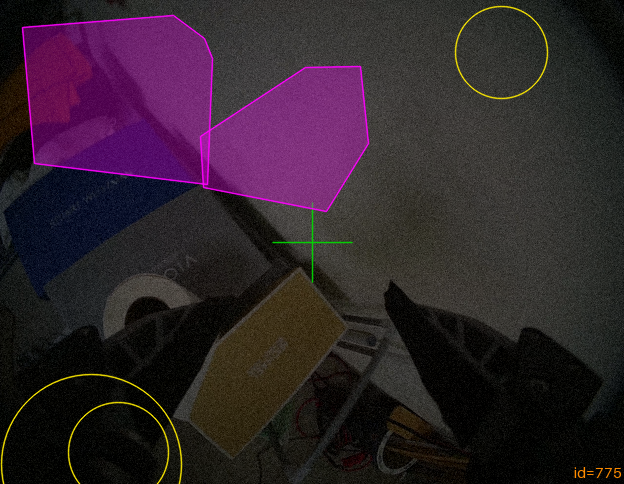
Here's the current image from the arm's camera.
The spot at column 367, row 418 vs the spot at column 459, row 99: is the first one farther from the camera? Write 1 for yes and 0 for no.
1
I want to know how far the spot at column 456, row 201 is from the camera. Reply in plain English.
Maybe 19.8 cm.
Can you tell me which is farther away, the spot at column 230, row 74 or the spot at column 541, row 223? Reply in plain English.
Looks like the spot at column 230, row 74.
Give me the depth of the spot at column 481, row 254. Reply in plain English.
That's 21.7 cm.
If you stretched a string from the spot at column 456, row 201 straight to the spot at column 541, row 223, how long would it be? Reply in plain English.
The distance is about 7.1 cm.
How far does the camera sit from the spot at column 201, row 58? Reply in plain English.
Estimated at 26.7 cm.
